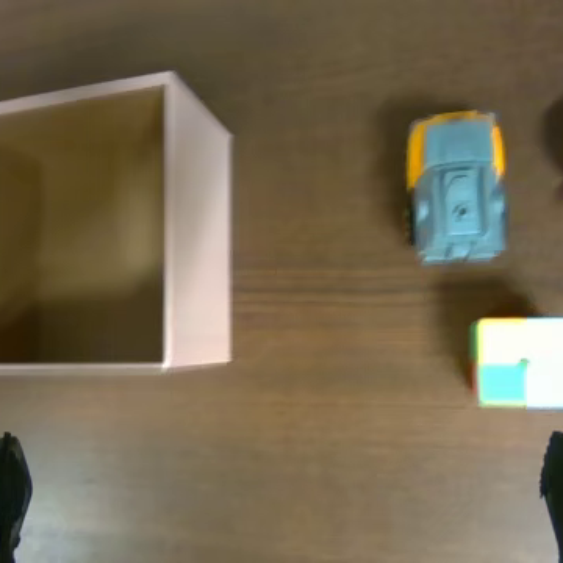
- Estimate how far from the lens the coloured cube @ (524,363) is. [cm]
- 29.3 centimeters
- How far laterally do the gripper fingers have to travel to be aligned with the coloured cube @ (524,363)? [cm]
- right 14.5 centimeters
